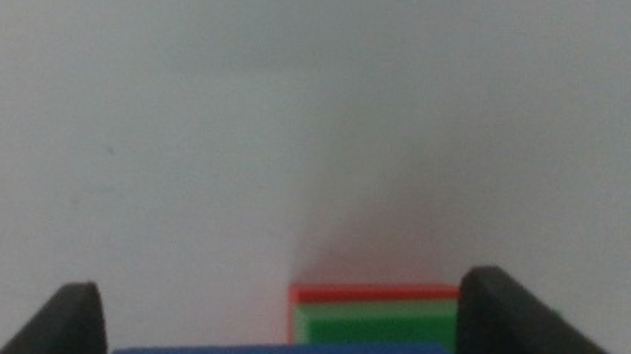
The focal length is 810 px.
Could you estimate how far the green cube at (374, 327) is from the camera, in cm? Answer: 22.4
In this picture, how far from the camera is the surface at (40, 139), in cm? Answer: 26.1
Tell me the distance from the viewpoint to the surface at (515, 270). Give it in cm. Answer: 26.5
From the viewpoint of this shot, is the surface at (468, 300) under 9 centimetres away? Answer: No.
how about the surface at (362, 347), is it farther than 7 centimetres from the camera Answer: Yes.
